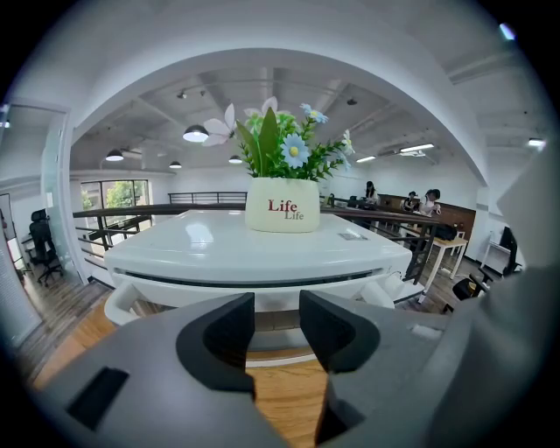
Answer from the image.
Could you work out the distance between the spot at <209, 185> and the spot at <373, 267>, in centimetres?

596.5 cm

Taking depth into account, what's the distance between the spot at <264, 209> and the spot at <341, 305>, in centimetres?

14.2 cm

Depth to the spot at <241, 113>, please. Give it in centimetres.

303.4 cm

